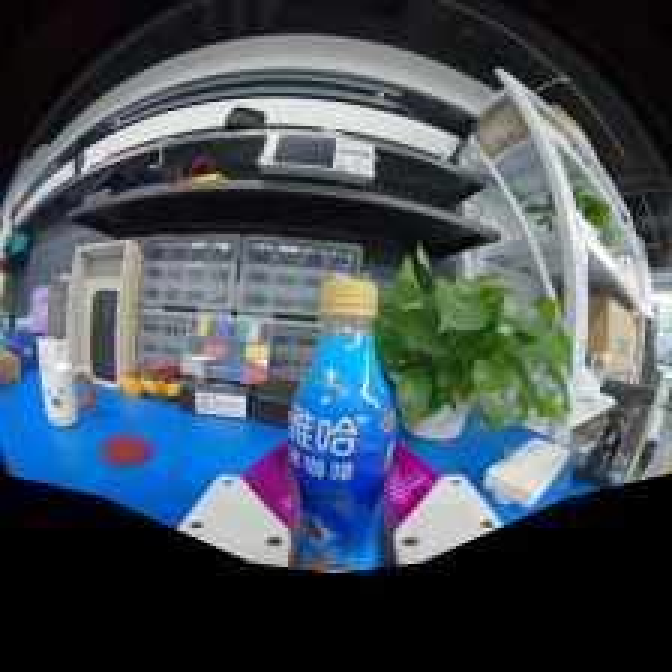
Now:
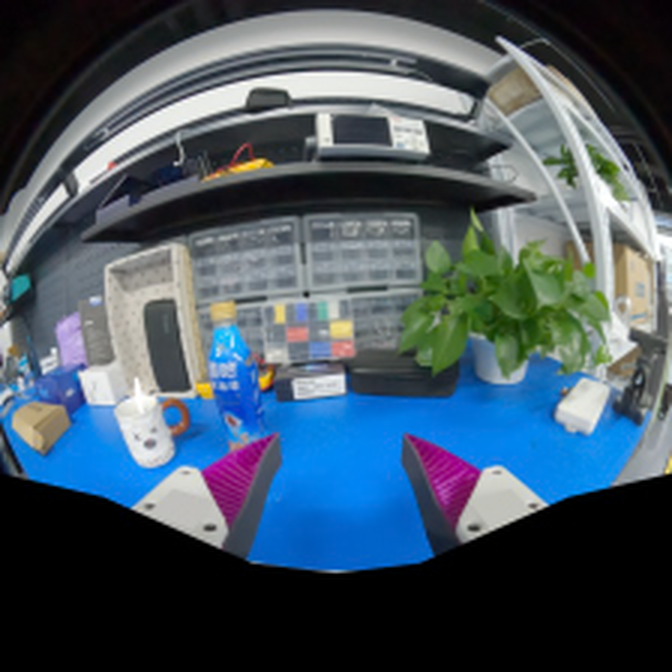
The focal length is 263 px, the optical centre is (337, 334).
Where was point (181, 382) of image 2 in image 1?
[109, 371]
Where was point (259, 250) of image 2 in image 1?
[200, 262]
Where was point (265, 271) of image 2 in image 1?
[201, 283]
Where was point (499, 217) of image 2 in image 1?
[466, 265]
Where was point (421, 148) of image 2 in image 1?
[364, 172]
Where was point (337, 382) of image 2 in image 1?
[238, 404]
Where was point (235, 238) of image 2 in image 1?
[183, 247]
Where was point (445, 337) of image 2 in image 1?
hidden
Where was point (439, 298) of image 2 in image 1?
hidden
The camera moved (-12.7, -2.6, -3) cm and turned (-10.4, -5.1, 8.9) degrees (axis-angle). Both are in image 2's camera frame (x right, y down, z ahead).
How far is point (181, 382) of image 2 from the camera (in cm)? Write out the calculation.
In image 1: (109, 371)
Lens distortion: too large to triangulate
Depth by eye ~ 53.2 cm
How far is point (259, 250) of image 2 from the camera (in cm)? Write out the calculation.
In image 1: (200, 262)
Lens distortion: too large to triangulate
Depth by eye ~ 57.0 cm
